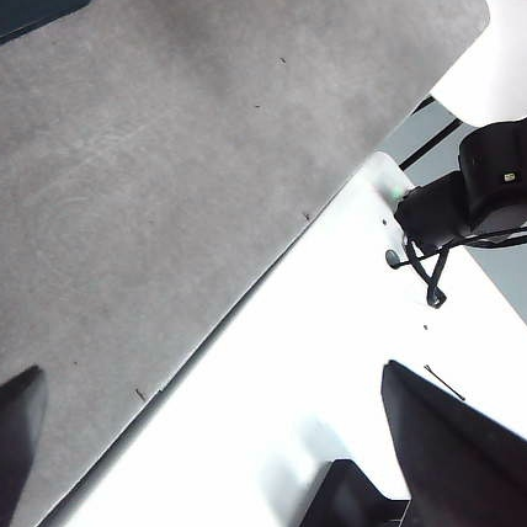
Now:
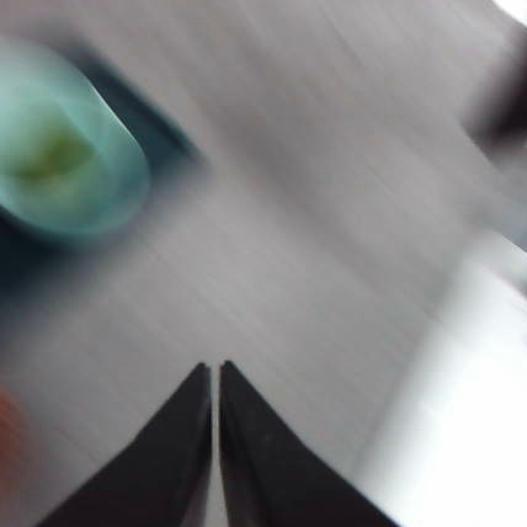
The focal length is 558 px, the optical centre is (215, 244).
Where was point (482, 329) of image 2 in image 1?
[354, 241]
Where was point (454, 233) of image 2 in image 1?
[348, 144]
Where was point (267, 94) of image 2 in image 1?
out of view
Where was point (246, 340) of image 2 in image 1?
[127, 218]
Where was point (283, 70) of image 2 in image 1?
out of view
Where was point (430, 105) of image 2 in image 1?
[351, 5]
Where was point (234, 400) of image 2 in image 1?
on the gripper
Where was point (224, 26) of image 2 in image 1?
out of view
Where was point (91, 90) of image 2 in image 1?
out of view
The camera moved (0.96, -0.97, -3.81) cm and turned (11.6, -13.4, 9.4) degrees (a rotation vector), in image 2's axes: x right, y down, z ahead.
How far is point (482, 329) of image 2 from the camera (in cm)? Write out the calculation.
In image 1: (354, 241)
Lens distortion: small
Without the rotation = (354, 241) rotated by (-11.6, 13.4, -9.4) degrees = (515, 323)
Disparity in x = 515 - 482 = 33 px
Pixels from centre = 515 - 215 = 300 px
Depth = (focal length · move right - pixels from centre · move ahead) / disparity = (558 · 0.96 - 300 · (-3.81)) / 33 = (535.68 - (-1143)) / 33 = 1678.68 / 33 = 50.9 cm
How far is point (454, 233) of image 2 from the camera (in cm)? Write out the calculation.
In image 1: (348, 144)
Lens distortion: small
Without the rotation = (348, 144) rotated by (-11.6, 13.4, -9.4) degrees = (482, 222)
Disparity in x = 482 - 454 = 28 px
Pixels from centre = 482 - 215 = 267 px
Depth = (focal length · move right - pixels from centre · move ahead) / disparity = (558 · 0.96 - 267 · (-3.81)) / 28 = (535.68 - (-1017.27)) / 28 = 1552.95 / 28 = 55.5 cm
